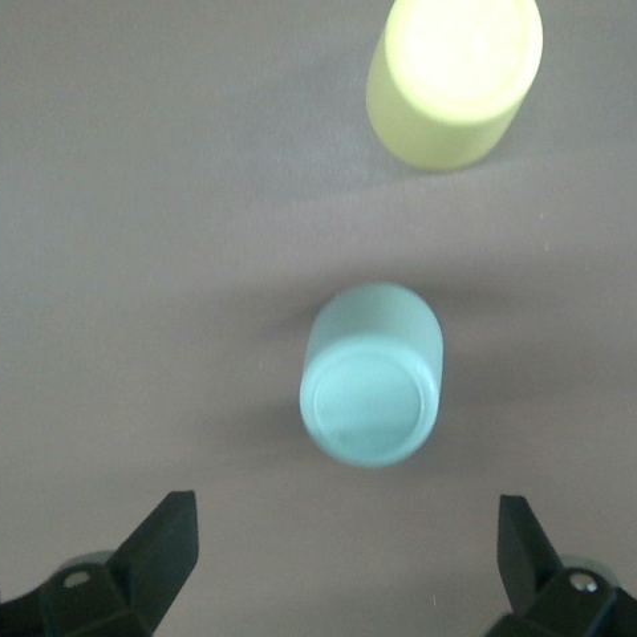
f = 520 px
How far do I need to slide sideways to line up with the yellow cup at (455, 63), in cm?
Right by 3.6 centimeters.

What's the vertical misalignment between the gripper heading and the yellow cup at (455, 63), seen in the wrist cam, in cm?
Up by 14.9 centimeters.

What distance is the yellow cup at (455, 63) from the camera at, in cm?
18.2 centimeters.

